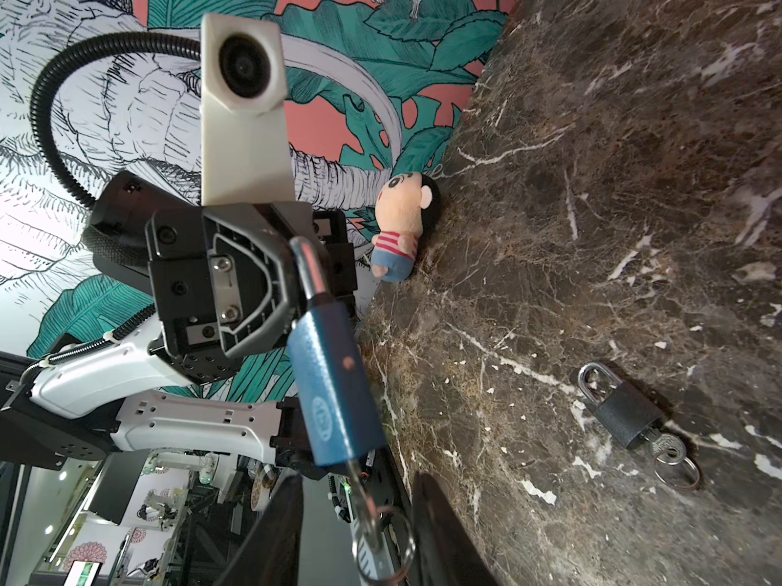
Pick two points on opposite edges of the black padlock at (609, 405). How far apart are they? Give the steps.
Physical size ≈ 3.1 cm
Opposite edges: (597, 418), (631, 385)
Size in the image = √((631 - 597)² + (418 - 385)²) = 47 px
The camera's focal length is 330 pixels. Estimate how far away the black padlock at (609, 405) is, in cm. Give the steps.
Distance = focal length · physical size / size in the image = 330 · 3.1 / 47 = 21.8 cm
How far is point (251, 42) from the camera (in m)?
0.14
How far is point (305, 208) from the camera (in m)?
0.15
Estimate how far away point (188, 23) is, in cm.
51.5
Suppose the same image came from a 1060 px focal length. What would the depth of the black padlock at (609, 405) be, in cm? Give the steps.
Distance = focal length · physical size / size in the image = 1060 · 3.1 / 47 = 69.9 cm
